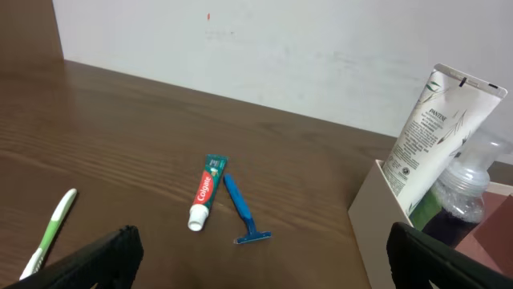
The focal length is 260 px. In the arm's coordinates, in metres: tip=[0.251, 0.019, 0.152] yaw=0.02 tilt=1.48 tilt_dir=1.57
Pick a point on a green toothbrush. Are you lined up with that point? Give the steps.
Green toothbrush: at (65, 204)
Spot straight below the gripper: below the picture
Offset right in the picture ≈ -0.179 m
Offset up in the picture ≈ 0.141 m
Picture right, in the arm's axes = (cos(yaw), sin(yaw)) = (cos(0.02), sin(0.02)) = (1.000, 0.020)
Picture up, in the arm's axes = (-sin(yaw), cos(yaw)) = (-0.020, 1.000)
Move = offset right * picture right + offset up * picture up = -0.179 * (1.000, 0.020) + 0.141 * (-0.020, 1.000) = (-0.182, 0.137) m
New position = tip + move = (0.251, 0.019) + (-0.182, 0.137) = (0.069, 0.156) m
Length of the move = sqrt((-0.182)^2 + 0.137^2) = 0.228 m
Lined up (within 0.02 m)? 0.228 >= 0.02, so no
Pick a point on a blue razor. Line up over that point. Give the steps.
Blue razor: at (255, 235)
Spot straight below the gripper: below the picture
Offset right in the picture ≈ 0.031 m
Offset up in the picture ≈ 0.133 m
Picture right, in the arm's axes = (cos(yaw), sin(yaw)) = (cos(0.02), sin(0.02)) = (1.000, 0.020)
Picture up, in the arm's axes = (-sin(yaw), cos(yaw)) = (-0.020, 1.000)
Move = offset right * picture right + offset up * picture up = 0.031 * (1.000, 0.020) + 0.133 * (-0.020, 1.000) = (0.028, 0.134) m
New position = tip + move = (0.251, 0.019) + (0.028, 0.134) = (0.279, 0.153) m
Length of the move = sqrt(0.028^2 + 0.134^2) = 0.137 m
Lined up to begin with (within 0.02 m)? 0.137 >= 0.02, so no
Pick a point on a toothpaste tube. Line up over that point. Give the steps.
Toothpaste tube: at (216, 160)
Spot straight below the gripper: below the picture
Offset right in the picture ≈ -0.031 m
Offset up in the picture ≈ 0.256 m
Picture right, in the arm's axes = (cos(yaw), sin(yaw)) = (cos(0.02), sin(0.02)) = (1.000, 0.020)
Picture up, in the arm's axes = (-sin(yaw), cos(yaw)) = (-0.020, 1.000)
Move = offset right * picture right + offset up * picture up = -0.031 * (1.000, 0.020) + 0.256 * (-0.020, 1.000) = (-0.036, 0.255) m
New position = tip + move = (0.251, 0.019) + (-0.036, 0.255) = (0.215, 0.274) m
Length of the move = sqrt((-0.036)^2 + 0.255^2) = 0.258 m
Lined up to begin with (within 0.02 m)? 0.258 >= 0.02, so no
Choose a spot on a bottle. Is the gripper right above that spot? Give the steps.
Bottle: at (447, 213)
Spot straight below the gripper: below the picture
Offset right in the picture ≈ 0.207 m
Offset up in the picture ≈ 0.119 m
Picture right, in the arm's axes = (cos(yaw), sin(yaw)) = (cos(0.02), sin(0.02)) = (1.000, 0.020)
Picture up, in the arm's axes = (-sin(yaw), cos(yaw)) = (-0.020, 1.000)
Move = offset right * picture right + offset up * picture up = 0.207 * (1.000, 0.020) + 0.119 * (-0.020, 1.000) = (0.205, 0.123) m
New position = tip + move = (0.251, 0.019) + (0.205, 0.123) = (0.456, 0.142) m
Length of the move = sqrt(0.205^2 + 0.123^2) = 0.239 m
Lined up (within 0.02 m)? 0.239 >= 0.02, so no
